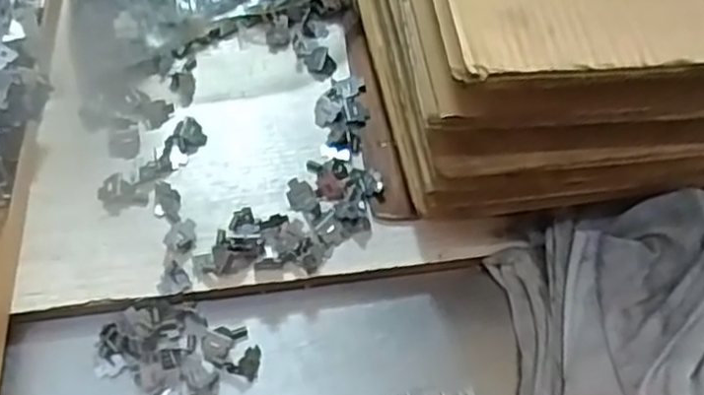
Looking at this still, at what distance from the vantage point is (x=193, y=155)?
53.8 cm

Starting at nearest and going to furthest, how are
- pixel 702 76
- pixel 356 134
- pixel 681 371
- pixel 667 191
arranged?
pixel 702 76, pixel 681 371, pixel 667 191, pixel 356 134

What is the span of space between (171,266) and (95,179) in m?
0.09

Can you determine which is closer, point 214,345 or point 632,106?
point 632,106

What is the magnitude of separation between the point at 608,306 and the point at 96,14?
0.44m

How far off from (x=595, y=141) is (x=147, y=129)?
1.064 feet

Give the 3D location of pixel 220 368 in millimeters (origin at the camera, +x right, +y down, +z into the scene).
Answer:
(-91, 119, 487)

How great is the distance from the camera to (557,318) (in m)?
0.50

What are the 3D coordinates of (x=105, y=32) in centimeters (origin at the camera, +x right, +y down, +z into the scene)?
(-19.3, -13.0, 55.7)

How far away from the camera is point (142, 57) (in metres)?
0.56

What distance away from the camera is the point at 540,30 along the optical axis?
0.38 meters

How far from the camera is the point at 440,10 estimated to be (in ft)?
1.27

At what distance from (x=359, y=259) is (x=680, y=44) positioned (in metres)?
0.25

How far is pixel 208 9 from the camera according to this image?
0.59 m

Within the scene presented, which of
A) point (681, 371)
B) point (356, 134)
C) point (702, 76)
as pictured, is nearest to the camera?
point (702, 76)

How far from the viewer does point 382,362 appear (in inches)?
19.56

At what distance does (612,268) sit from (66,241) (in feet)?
1.25

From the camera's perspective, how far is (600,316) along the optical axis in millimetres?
487

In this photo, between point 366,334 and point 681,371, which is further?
point 366,334

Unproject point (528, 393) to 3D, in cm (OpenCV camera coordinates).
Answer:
(12.3, 13.7, 49.7)

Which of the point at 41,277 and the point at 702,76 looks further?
the point at 41,277

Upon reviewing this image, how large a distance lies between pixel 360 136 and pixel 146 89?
173 millimetres

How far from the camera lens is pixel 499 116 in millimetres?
393
